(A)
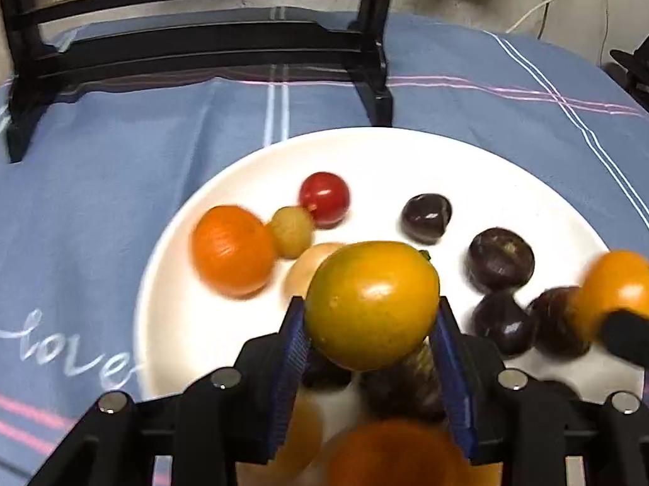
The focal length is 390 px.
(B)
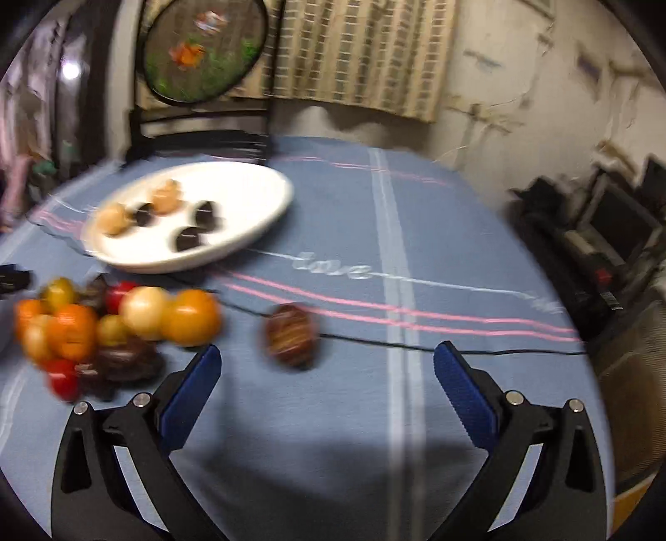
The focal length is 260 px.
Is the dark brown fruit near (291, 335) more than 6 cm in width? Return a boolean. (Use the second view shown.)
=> False
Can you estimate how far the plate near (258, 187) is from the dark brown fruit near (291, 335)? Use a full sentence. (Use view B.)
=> The plate near (258, 187) lies at a distance from the dark brown fruit near (291, 335) of about 24 cm.
